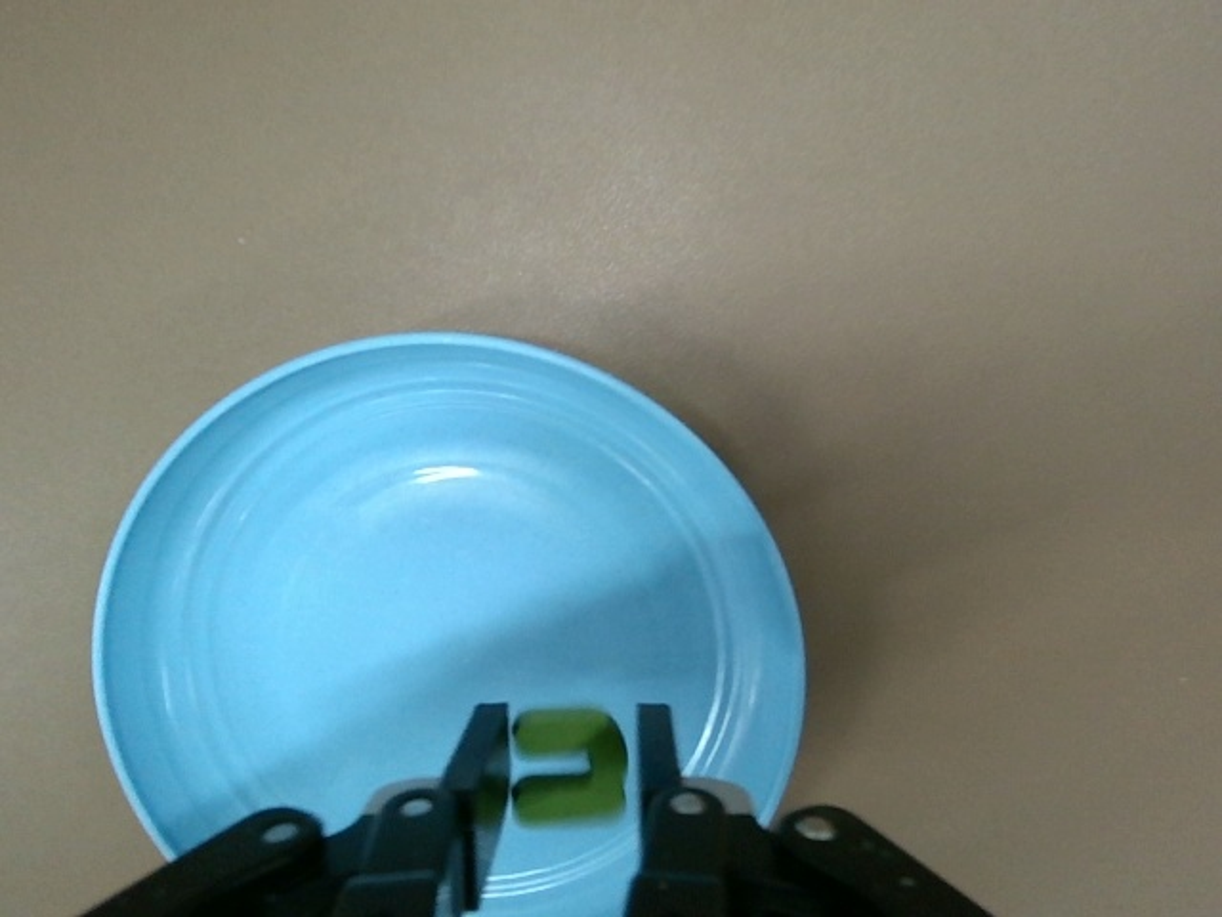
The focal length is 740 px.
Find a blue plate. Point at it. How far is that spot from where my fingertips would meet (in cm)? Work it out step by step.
Where the fingertips would meet: at (570, 747), depth ≈ 16.4 cm
Blue plate: at (409, 530), depth ≈ 21.7 cm
Forward = object depth - fingertip depth = 21.7 - 16.4 = 5.3 cm
Right of the fingertips ≈ -5.1 cm
Down from the fingertips ≈ -4.4 cm
Distance = √(forward² + right² + down²) = √(5.3² + (-5.1)² + (-4.4)²) = 8.6 cm
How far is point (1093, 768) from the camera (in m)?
0.234
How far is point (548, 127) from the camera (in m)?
0.202
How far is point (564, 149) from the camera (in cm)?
20.3
